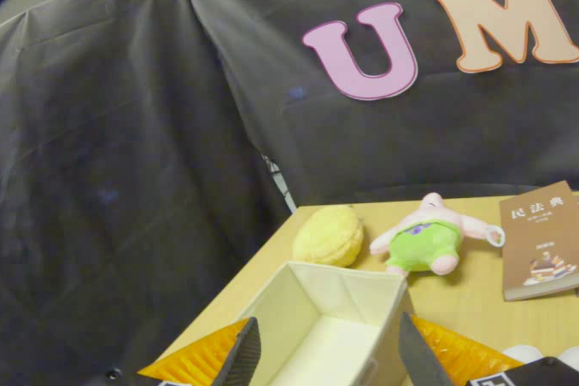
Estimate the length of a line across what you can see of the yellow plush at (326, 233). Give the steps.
True size ~ 14.9 cm
Edge pixels: (298, 230), (364, 239)
Size in pixels = sqrt((364 - 298)**2 + (239 - 230)**2) = 67 px
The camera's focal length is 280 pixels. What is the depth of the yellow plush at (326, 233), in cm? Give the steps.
Depth = focal length * true size / size in pixels = 280 * 14.9 / 67 = 62.3 cm
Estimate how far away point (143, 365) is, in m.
0.573
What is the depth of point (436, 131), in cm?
70.6
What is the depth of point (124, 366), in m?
0.520
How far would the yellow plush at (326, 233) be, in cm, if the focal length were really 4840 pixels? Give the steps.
Depth = focal length * true size / size in pixels = 4840 * 14.9 / 67 = 1076.4 cm
